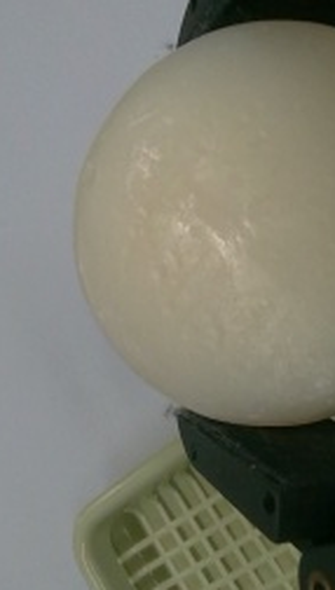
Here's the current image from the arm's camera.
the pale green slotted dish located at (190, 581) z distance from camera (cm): 19.6
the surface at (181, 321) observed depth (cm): 7.6
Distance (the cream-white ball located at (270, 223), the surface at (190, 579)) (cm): 17.4
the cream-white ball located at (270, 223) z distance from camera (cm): 6.9
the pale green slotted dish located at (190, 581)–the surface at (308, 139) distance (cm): 18.4
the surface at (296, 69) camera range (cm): 7.1
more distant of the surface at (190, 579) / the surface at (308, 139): surface at (190, 579)
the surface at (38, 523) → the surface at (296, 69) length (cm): 24.7
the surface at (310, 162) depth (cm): 6.8
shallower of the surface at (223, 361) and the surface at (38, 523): surface at (223, 361)
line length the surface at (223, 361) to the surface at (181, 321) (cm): 0.9
